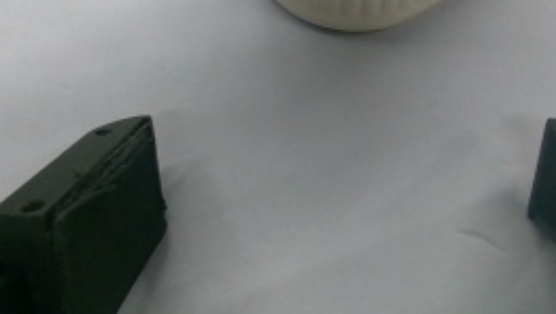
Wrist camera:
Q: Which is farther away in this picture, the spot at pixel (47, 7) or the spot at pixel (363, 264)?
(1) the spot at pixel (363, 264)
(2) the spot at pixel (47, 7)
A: 2
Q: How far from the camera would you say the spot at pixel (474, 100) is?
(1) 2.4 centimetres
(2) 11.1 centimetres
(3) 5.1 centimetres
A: 2
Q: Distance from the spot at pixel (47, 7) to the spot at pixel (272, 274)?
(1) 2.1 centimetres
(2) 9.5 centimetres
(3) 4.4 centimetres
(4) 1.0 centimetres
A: 2
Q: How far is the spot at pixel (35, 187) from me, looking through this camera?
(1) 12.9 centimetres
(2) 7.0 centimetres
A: 2
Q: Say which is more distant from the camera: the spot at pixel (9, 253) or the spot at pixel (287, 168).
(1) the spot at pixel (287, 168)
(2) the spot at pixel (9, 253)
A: 1
